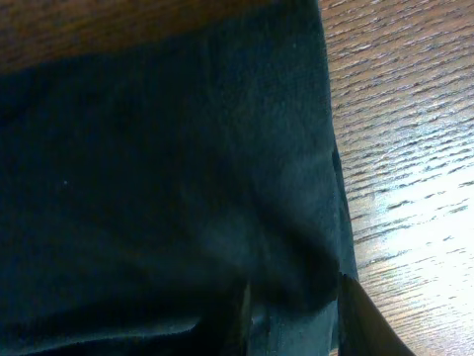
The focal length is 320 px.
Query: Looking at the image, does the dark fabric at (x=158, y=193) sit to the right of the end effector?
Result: no
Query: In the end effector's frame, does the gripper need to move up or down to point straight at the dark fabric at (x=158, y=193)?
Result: up
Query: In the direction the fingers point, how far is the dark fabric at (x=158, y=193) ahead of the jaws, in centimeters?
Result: 1.1
